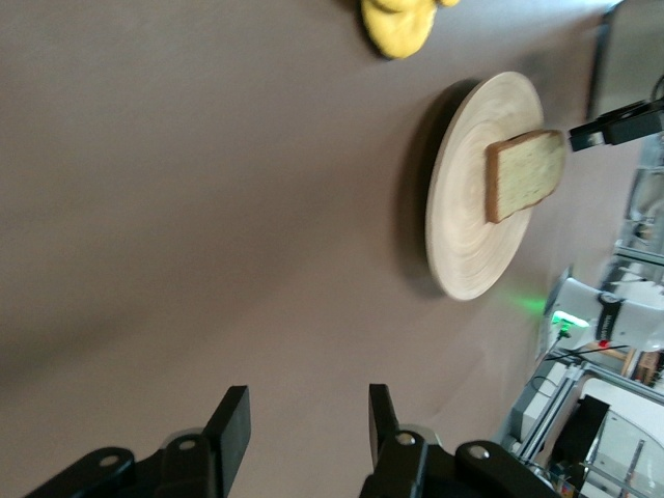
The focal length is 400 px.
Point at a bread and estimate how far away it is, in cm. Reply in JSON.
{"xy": [526, 163], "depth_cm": 57.3}
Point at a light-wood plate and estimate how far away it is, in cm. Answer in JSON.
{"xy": [471, 249], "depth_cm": 57.9}
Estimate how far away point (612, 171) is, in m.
1.203
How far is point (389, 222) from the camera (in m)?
0.455
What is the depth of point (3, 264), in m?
0.215
